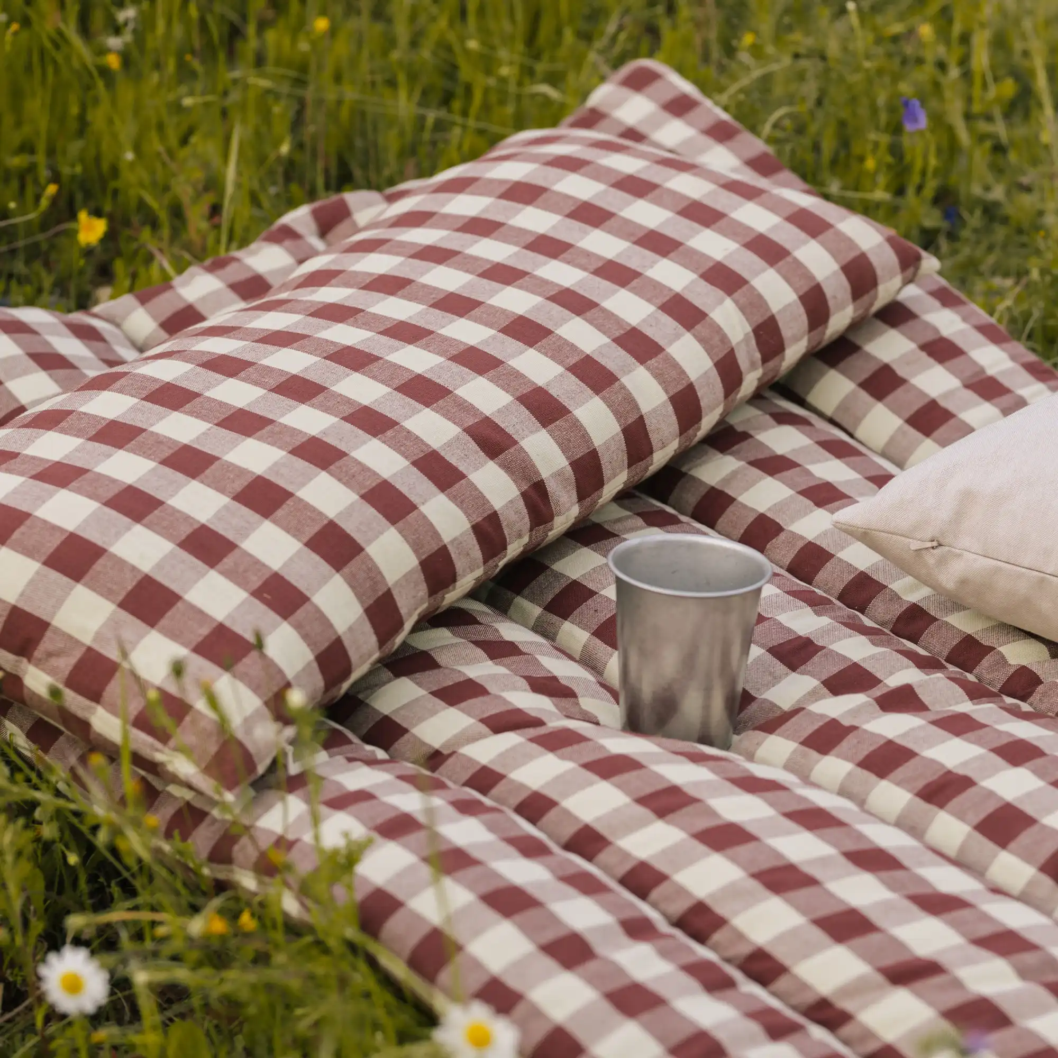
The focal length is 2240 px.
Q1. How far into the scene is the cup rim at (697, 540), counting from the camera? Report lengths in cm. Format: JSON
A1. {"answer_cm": 125.2}

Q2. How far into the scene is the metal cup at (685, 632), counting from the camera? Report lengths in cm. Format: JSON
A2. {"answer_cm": 121.0}

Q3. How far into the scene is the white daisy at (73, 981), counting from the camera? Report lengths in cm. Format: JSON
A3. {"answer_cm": 104.8}

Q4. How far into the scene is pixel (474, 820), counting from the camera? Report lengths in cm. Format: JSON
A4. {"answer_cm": 116.8}

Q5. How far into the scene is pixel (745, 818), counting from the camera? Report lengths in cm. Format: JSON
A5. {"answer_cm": 116.8}

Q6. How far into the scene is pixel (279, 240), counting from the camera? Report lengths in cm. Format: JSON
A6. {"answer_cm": 171.7}

